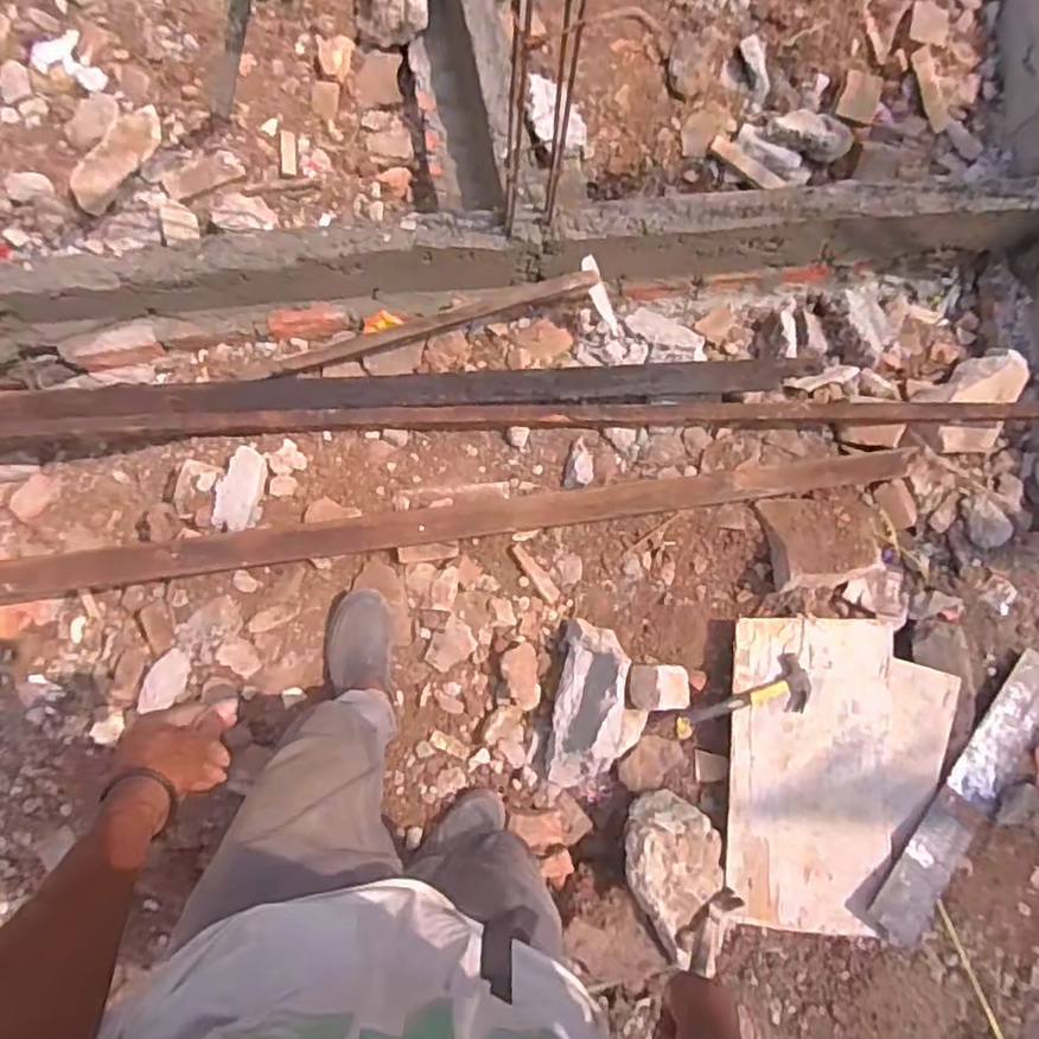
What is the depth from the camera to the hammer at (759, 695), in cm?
137.8
